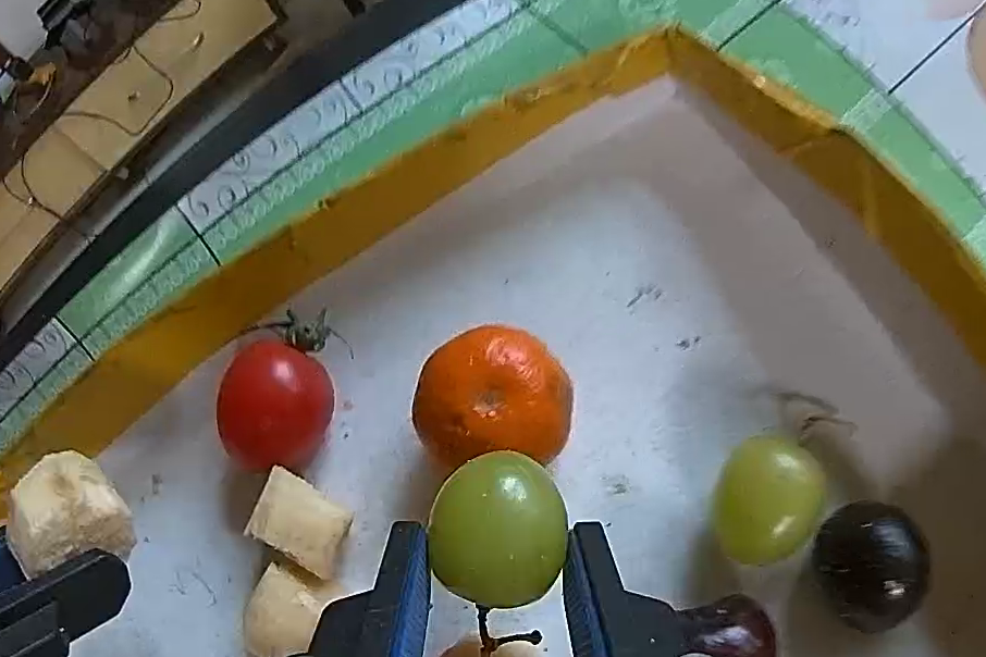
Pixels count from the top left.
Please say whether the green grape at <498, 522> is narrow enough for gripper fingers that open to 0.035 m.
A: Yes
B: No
A
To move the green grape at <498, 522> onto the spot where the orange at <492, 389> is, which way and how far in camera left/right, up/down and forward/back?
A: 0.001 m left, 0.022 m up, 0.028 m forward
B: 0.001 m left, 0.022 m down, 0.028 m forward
A
